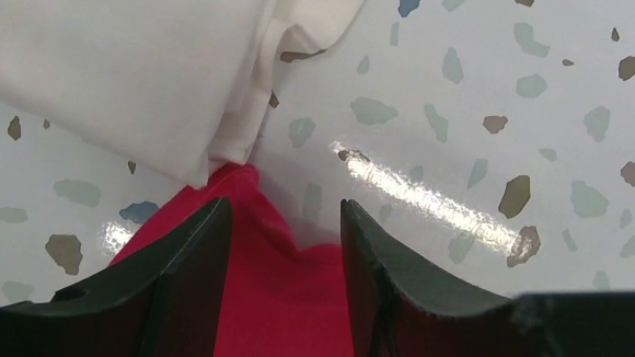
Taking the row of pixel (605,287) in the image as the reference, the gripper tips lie above it.
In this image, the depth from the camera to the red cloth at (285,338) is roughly 19 centimetres.
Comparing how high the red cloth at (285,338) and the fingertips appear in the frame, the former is lower.
